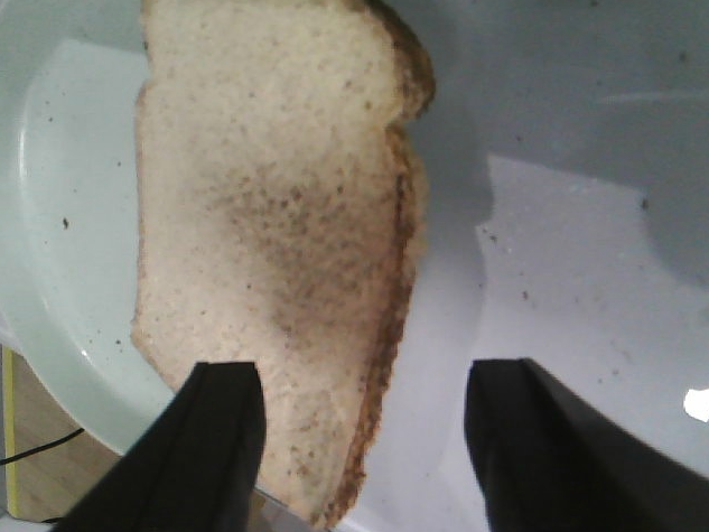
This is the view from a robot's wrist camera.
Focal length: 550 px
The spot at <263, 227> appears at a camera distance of 15 cm.
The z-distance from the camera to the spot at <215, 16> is 14 cm.
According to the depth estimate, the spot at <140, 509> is 9 cm from the camera.
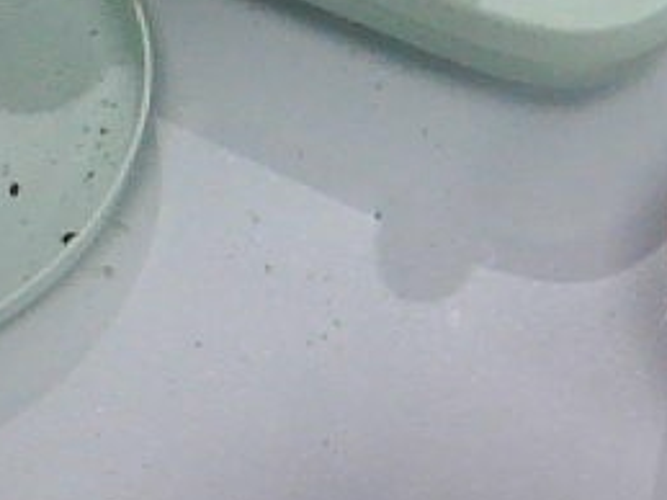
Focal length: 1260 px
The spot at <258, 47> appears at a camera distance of 42 cm.
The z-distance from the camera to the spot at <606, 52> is 35 cm.
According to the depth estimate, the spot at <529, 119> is 40 cm from the camera.
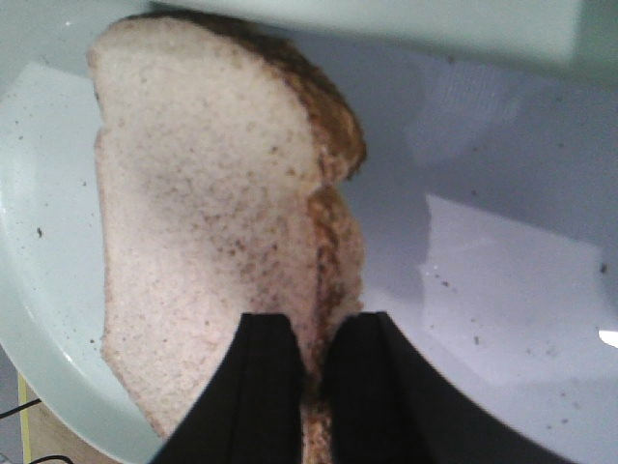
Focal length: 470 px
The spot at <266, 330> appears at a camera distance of 10 cm.
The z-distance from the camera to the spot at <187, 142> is 13 cm.
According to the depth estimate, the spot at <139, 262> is 16 cm from the camera.
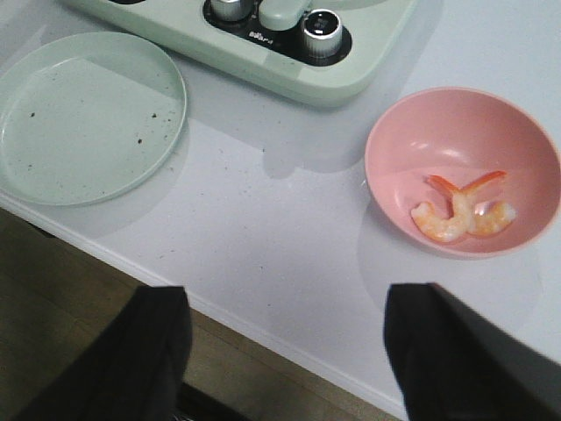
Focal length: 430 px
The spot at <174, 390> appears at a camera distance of 10 cm.
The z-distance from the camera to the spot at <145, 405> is 7 cm.
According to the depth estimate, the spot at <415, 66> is 42 cm from the camera.
